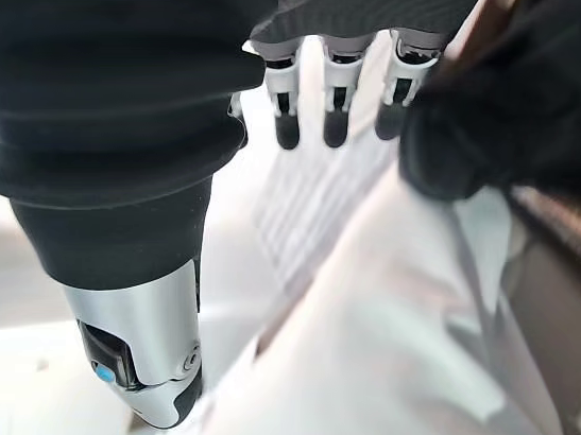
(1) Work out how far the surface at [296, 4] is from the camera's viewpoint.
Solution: 8.6 centimetres
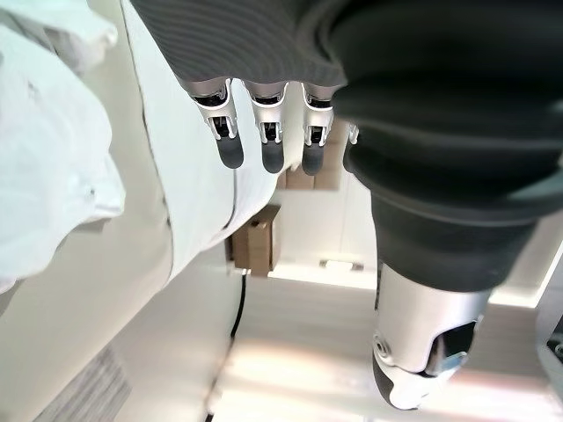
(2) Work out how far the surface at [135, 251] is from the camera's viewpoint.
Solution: 43.7 centimetres
